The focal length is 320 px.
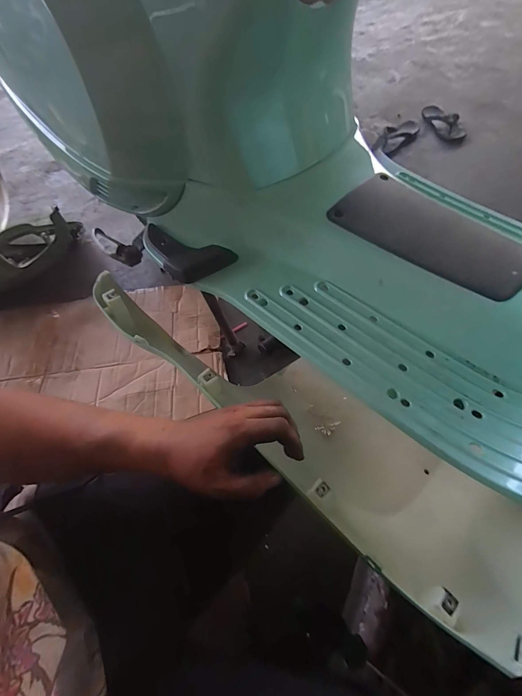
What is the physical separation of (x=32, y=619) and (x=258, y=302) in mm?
377

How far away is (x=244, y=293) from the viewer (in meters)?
0.451

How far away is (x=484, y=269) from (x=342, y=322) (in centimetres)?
16.8

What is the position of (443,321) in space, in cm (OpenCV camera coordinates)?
(22.2, -3.3, 39.1)

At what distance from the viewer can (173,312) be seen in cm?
87.5

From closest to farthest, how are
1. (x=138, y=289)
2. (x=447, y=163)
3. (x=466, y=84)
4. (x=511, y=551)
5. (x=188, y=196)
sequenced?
(x=511, y=551) → (x=188, y=196) → (x=138, y=289) → (x=447, y=163) → (x=466, y=84)

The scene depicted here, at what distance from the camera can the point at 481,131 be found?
121.3 centimetres

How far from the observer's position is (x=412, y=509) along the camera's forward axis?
1.444 ft

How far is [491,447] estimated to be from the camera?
0.319 metres

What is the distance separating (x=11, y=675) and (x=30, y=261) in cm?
88.1

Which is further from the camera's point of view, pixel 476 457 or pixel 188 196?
pixel 188 196

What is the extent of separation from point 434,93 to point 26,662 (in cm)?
200.3

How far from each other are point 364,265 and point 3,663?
0.491 metres

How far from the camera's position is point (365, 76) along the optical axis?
151.6 centimetres

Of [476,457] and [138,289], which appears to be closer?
[476,457]

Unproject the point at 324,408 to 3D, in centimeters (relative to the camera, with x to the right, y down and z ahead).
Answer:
(10.5, 10.0, 53.0)

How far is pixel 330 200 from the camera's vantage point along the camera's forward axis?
427 mm

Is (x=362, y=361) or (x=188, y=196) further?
(x=188, y=196)

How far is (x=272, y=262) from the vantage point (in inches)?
18.49

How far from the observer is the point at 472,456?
12.53 inches

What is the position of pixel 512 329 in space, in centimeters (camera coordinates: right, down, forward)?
(28.2, -2.1, 36.1)

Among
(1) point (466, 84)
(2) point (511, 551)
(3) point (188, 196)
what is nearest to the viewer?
(2) point (511, 551)

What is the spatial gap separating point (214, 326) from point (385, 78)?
153.4 centimetres
